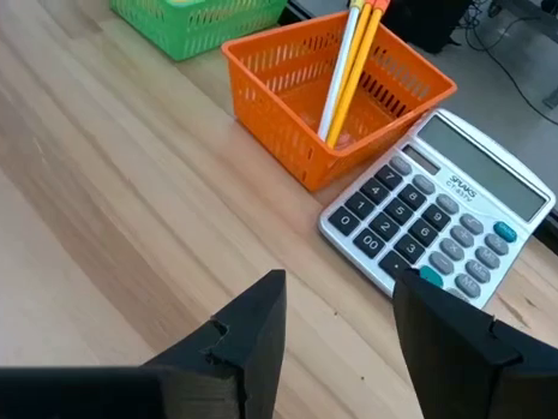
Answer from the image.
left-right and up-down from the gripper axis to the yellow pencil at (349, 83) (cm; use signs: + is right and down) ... (2.1, -4.7)
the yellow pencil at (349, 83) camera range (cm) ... 29.9
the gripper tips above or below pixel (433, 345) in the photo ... above
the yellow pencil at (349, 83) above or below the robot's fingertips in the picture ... above
